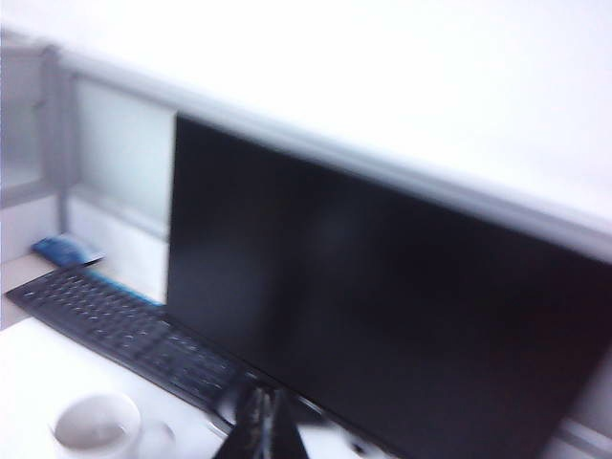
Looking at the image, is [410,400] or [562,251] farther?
[410,400]

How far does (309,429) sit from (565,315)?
0.415 meters

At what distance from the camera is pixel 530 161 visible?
1.790ft

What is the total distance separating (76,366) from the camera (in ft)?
2.207

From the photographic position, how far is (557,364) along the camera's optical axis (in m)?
0.400

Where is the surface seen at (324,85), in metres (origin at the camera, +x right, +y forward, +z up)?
(0.019, 0.644, 0.211)

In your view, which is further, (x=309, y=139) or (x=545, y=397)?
(x=309, y=139)

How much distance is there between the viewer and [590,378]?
15.39 inches

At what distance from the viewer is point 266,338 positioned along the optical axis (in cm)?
57.8

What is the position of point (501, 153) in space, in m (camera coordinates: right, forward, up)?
(0.243, 0.559, 0.095)

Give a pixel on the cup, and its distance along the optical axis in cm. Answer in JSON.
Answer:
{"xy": [96, 426], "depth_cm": 50.7}

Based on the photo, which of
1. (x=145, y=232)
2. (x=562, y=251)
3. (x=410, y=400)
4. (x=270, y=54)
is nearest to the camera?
(x=562, y=251)

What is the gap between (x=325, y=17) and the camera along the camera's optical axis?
612 mm

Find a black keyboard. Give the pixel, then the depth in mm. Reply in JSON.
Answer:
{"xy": [123, 330], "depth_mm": 726}

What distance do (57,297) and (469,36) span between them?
0.768m

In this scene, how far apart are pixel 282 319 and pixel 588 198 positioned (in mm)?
402

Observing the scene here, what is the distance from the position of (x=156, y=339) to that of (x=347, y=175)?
46.7 centimetres

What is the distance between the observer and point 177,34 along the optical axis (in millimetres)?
745

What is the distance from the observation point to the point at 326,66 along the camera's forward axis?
633mm
